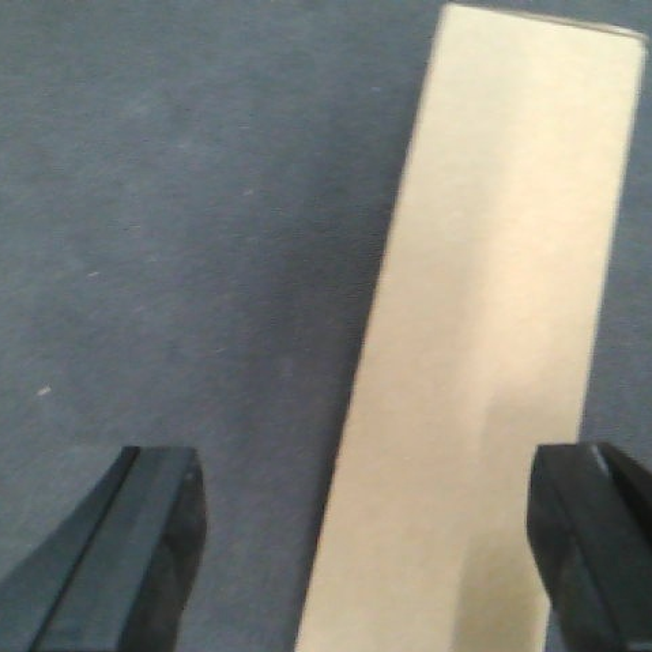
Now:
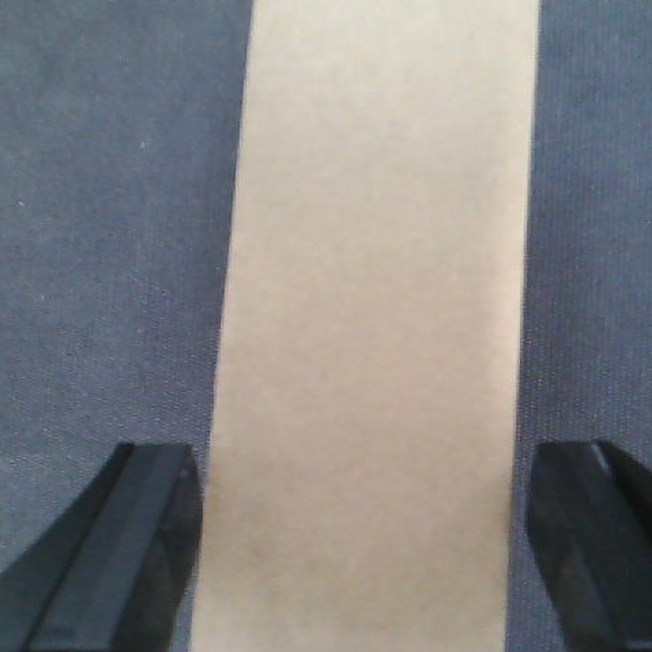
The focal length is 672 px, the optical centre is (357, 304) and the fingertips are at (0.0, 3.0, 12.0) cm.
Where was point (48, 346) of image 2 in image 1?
[139, 352]
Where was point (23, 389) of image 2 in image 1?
[110, 387]
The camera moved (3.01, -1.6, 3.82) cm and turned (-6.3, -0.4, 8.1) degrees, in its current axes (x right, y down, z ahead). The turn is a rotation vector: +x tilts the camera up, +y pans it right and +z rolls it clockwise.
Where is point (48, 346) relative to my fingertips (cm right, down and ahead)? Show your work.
Same point in image 1: (139, 352)
Lens distortion: small
Corrected for the turn = (139, 352) rotated by (6.3, 0.4, -8.1) degrees = (149, 308)
Disparity in x = 149 - 48 = 101 px
Pixels from centre = 149 - 357 = -208 px
Depth = (focal length · move right - pixels from centre · move ahead) / disparity = (672 · 3.01 - (-208) · 3.82) / 101 = (2022.72 - (-794.56)) / 101 = 2817.28 / 101 = 27.9 cm
Right of the camera = (x - centre x) · depth / focal length = (48 - 357) · 27.9 / 672 = -12.8 cm
Down from the camera = (y - centre y) · depth / focal length = (346 - 304) · 27.9 / 672 = 1.7 cm
From the fingertips = (right, down, depth) - fingertips = (-12.8, 1.7, 27.9) - (0.0, 3.0, 12.0) = (-12.8, -1.3, 15.9) cm
Between the fingers? no
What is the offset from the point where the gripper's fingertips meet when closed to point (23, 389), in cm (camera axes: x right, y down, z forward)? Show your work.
Same point in image 1: (110, 387)
Lens distortion: small
Corrected for the turn = (110, 387) rotated by (6.3, 0.4, -8.1) degrees = (127, 346)
Disparity in x = 127 - 23 = 104 px
Pixels from centre = 127 - 357 = -230 px
Depth = (focal length · move right - pixels from centre · move ahead) / disparity = (672 · 3.01 - (-230) · 3.82) / 104 = (2022.72 - (-878.6)) / 104 = 2901.32 / 104 = 27.9 cm
Right of the camera ≈ -13.7 cm
Down from the camera ≈ 3.5 cm
From the fingertips = (right, down, depth) - fingertips = (-13.7, 3.5, 27.9) - (0.0, 3.0, 12.0) = (-13.7, 0.5, 15.9) cm
Between the fingers? no
